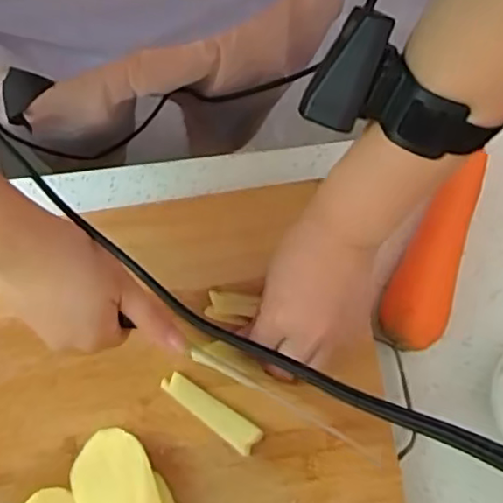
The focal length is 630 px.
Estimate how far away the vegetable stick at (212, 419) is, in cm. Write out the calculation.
Edge pixels: (170, 375), (255, 446)
Physical size ≈ 8.4 cm
Size in pixels = sqrt((255 - 170)^2 + (446 - 375)^2) = 111 px
Depth = focal length * physical size / size in pixels = 630 * 8.4 / 111 = 47.7 cm
